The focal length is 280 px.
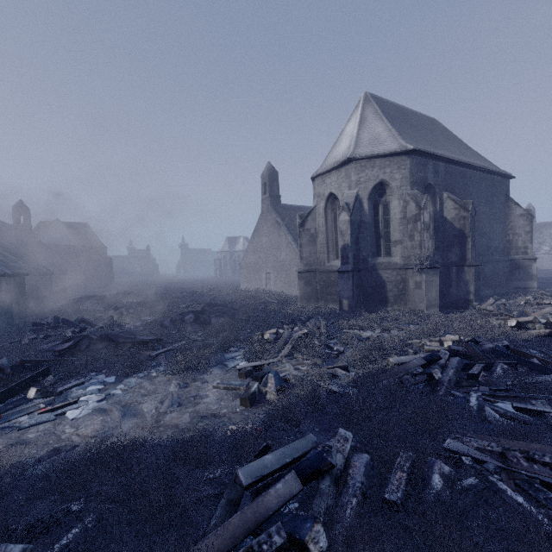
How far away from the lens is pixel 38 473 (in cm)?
334

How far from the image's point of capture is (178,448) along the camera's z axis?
345 centimetres

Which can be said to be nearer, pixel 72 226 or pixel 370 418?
pixel 370 418

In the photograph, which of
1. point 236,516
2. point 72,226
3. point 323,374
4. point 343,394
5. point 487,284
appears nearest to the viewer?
point 236,516

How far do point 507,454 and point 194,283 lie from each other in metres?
53.8

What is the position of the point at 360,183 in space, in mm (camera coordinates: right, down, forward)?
(4006, -4417, 13148)

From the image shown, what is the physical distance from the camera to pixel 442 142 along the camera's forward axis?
52.4 ft

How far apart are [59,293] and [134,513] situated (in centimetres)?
2914

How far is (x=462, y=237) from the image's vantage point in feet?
44.0

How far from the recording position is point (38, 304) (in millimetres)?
18922

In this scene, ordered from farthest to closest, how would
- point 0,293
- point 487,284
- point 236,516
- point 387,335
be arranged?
point 487,284 → point 0,293 → point 387,335 → point 236,516

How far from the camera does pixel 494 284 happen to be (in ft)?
54.4

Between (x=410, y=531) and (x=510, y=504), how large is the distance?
1.14m

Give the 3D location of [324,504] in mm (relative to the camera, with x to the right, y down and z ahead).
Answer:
(478, 2248, 2709)

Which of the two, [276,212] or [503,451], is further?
[276,212]

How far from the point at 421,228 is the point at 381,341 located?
634 centimetres

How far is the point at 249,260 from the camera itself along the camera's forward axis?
31.5 meters

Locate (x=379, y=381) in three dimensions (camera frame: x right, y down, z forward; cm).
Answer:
(199, 204, 532)

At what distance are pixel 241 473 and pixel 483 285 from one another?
706 inches

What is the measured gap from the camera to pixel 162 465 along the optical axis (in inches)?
136

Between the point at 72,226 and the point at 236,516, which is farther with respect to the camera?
the point at 72,226

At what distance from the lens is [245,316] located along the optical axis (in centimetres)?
1276

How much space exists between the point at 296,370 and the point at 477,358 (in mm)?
4080
